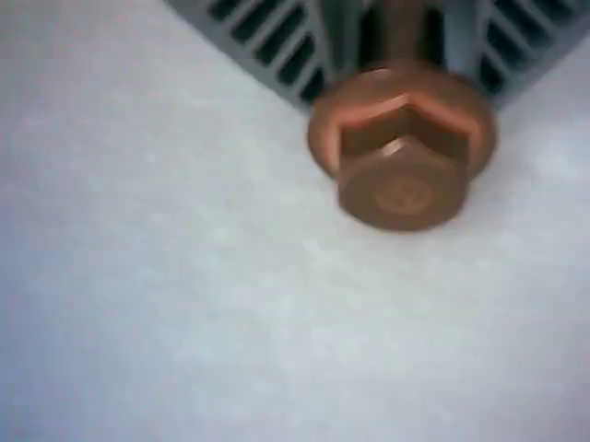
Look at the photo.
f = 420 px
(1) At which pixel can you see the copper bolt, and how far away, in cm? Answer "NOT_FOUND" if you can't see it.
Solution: 403,152, 6 cm
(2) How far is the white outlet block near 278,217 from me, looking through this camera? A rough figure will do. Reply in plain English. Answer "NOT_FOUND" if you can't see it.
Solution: NOT_FOUND
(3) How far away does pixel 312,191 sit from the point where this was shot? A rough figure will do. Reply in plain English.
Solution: Pixel 312,191 appears at a camera distance of 12 cm.
